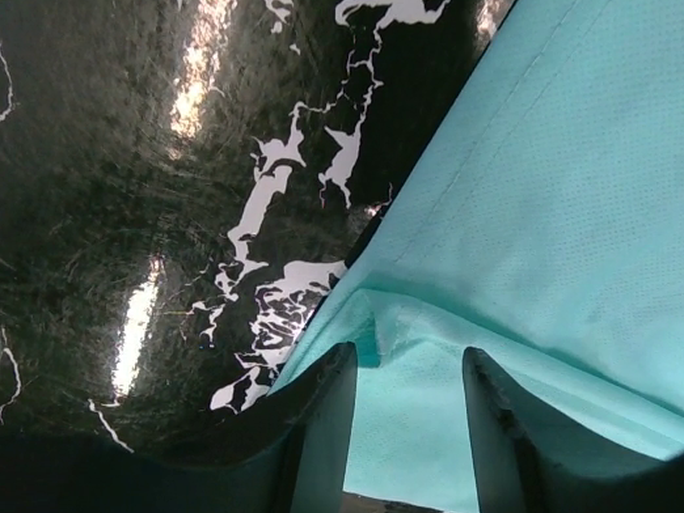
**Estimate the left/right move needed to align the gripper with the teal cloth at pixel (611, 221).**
Right by 0.057 metres.

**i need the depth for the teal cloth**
0.145 metres.

